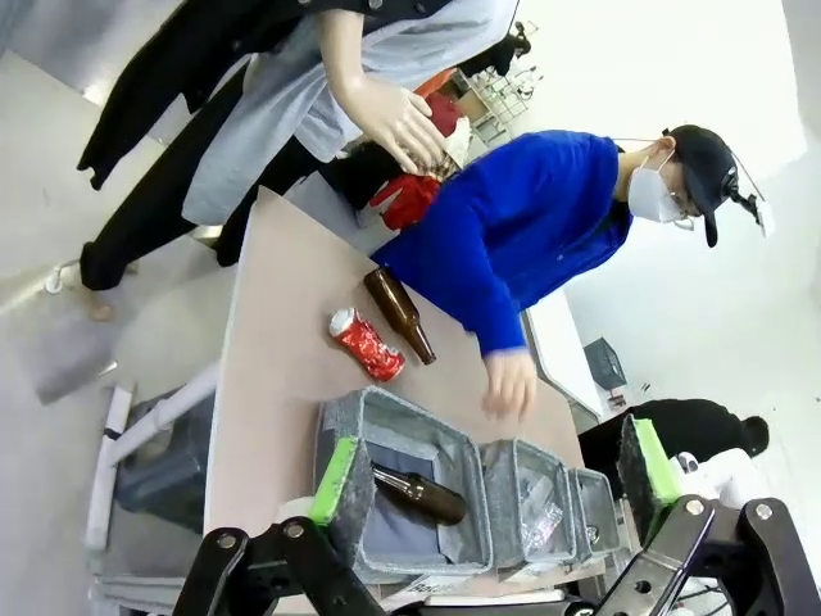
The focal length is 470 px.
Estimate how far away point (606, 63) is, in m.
3.137
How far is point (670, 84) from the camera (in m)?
2.835
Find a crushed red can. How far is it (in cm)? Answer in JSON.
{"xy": [382, 362], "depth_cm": 68.3}
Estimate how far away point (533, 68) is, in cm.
347.8
